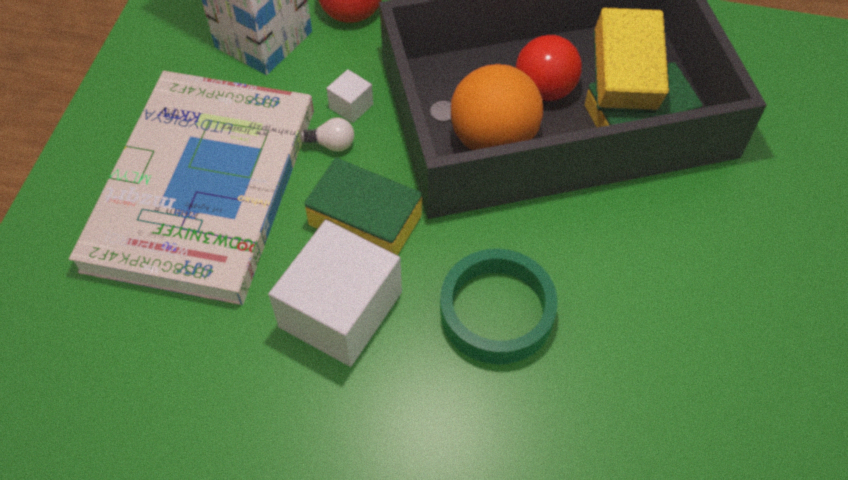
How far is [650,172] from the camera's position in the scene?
0.811m

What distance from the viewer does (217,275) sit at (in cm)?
73.4

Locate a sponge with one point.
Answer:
[365,205]

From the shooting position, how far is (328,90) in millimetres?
836

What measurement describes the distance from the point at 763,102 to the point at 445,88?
0.293 meters

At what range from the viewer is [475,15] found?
0.861 metres

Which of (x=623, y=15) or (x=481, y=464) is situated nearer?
(x=481, y=464)

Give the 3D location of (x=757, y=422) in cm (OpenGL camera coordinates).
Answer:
(25.9, -14.2, -68.9)

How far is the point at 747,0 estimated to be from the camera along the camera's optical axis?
6.930ft

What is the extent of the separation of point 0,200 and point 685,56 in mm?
1460

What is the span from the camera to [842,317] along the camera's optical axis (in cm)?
73.8

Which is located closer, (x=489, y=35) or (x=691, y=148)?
(x=691, y=148)

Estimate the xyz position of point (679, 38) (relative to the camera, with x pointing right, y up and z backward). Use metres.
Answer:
(0.254, 0.201, -0.882)

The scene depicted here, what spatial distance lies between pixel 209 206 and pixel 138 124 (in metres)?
0.120

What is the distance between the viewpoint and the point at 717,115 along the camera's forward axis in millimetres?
759

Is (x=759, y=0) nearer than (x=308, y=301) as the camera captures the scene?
No

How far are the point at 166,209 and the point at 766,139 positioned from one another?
0.556m

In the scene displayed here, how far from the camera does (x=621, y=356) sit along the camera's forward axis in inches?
28.32
